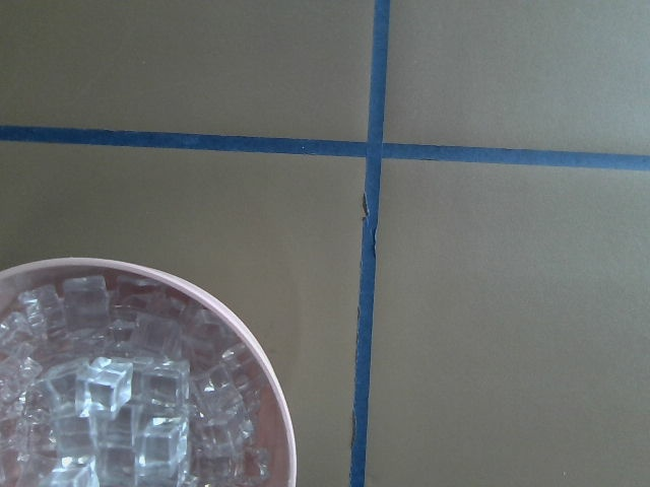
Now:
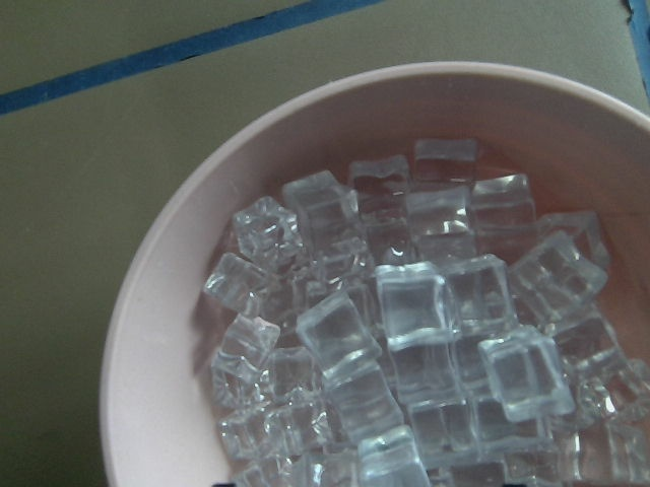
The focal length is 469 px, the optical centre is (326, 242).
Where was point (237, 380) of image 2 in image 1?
[1, 395]
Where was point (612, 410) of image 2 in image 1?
[235, 475]
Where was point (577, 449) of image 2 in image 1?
out of view
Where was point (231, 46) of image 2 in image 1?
[84, 144]
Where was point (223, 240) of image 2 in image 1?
[12, 305]
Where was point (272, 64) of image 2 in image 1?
[111, 167]
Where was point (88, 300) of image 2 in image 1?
out of view
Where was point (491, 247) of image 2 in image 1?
[188, 358]
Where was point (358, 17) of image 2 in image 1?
[181, 155]
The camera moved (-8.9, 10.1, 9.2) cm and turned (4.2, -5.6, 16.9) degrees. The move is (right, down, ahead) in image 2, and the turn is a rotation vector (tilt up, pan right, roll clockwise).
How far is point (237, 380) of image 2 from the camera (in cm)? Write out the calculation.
Same point in image 1: (1, 395)
Lens distortion: small
Without the rotation = (1, 395) rotated by (-4.2, 5.6, -16.9) degrees = (115, 504)
Disparity in y = 504 − 380 = 124 px
Pixels from centre = 504 − 242 = 262 px
Depth = (focal length × move down − pixels from centre × move ahead) / disparity = (469 × 10.1 − 262 × 9.2) / 124 = (4736.9 − 2410.4) / 124 = 2326.5 / 124 = 18.8 cm
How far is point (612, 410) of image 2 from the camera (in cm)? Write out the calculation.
Same point in image 1: (235, 475)
Lens distortion: small
Without the rotation = (235, 475) rotated by (-4.2, 5.6, -16.9) degrees = (357, 528)
Disparity in x = 357 − 612 = -255 px
Pixels from centre = 357 − 326 = 31 px
Depth = (focal length × move right − pixels from centre × move ahead) / disparity = (469 × (-8.9) − 31 × 9.2) / (-255) = (-4174.1 − 285.2) / (-255) = -4459.3 / (-255) = 17.5 cm
